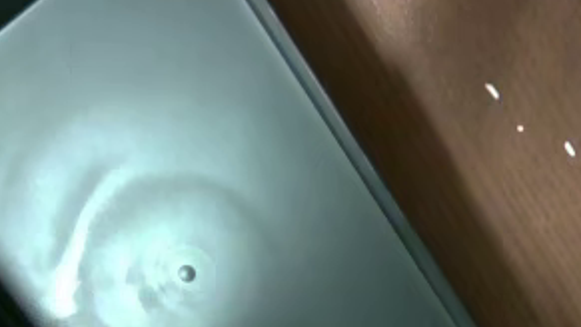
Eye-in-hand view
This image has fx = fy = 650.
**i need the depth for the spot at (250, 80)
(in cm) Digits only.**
25.3

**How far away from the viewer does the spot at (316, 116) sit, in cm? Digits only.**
25.3

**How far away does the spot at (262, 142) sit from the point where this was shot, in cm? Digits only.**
25.7

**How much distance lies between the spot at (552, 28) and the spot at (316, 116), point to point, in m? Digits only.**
0.091

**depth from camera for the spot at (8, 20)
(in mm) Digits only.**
255

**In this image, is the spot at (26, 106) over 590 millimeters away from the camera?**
no

